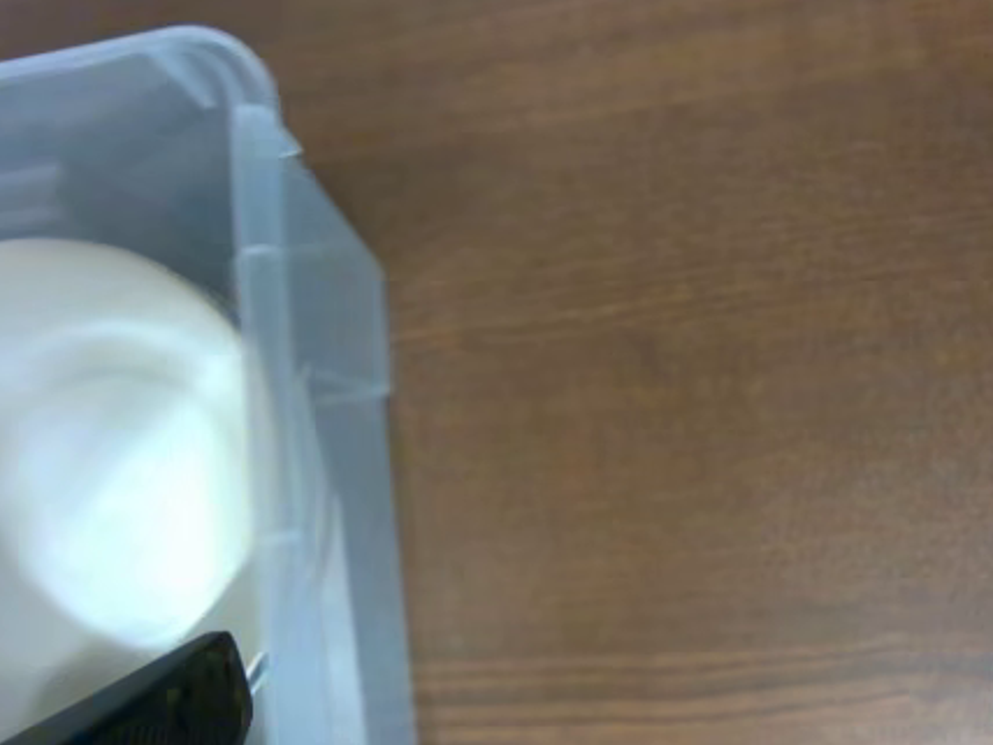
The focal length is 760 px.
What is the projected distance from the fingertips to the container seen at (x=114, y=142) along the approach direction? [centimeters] Roughly 19.9 cm.
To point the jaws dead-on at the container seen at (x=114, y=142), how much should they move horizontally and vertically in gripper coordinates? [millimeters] Left by 171 mm, up by 45 mm.
